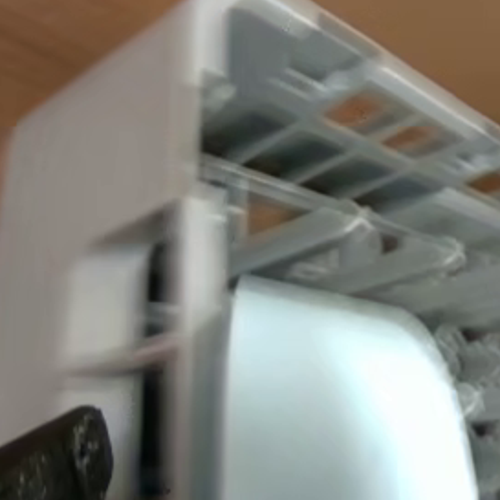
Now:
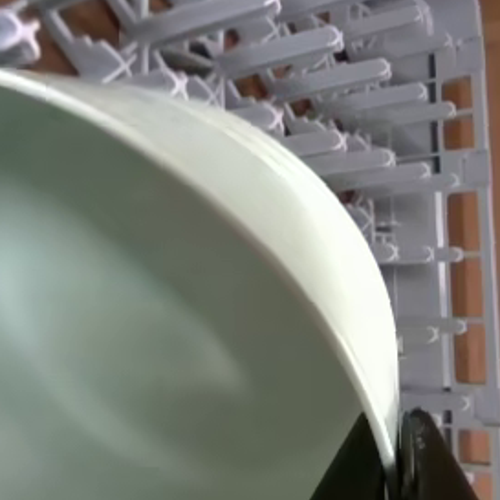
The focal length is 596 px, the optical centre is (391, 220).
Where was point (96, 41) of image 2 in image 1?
hidden
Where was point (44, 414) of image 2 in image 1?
out of view
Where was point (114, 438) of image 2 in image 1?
out of view
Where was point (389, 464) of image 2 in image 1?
on the gripper
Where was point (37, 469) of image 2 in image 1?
out of view
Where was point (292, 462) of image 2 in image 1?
out of view
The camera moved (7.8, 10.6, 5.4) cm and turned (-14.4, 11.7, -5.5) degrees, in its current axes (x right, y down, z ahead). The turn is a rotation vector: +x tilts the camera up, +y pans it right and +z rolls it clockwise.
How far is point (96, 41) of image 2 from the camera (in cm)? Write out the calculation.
In image 1: hidden, so can't triangulate
Depth by eye: about 26.2 cm
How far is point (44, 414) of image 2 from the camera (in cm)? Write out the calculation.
In image 1: out of view, so can't triangulate
Depth by eye: about 14.1 cm
